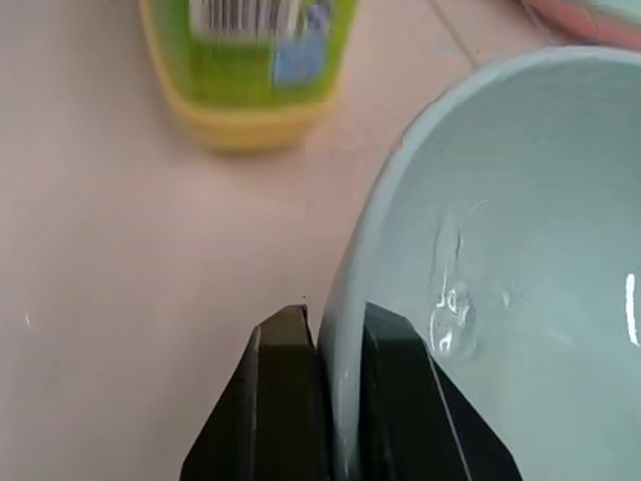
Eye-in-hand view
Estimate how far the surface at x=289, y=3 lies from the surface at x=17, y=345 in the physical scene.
About 5.0 in
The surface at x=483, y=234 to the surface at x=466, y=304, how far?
About 0.6 in
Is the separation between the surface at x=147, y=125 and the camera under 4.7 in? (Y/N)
N
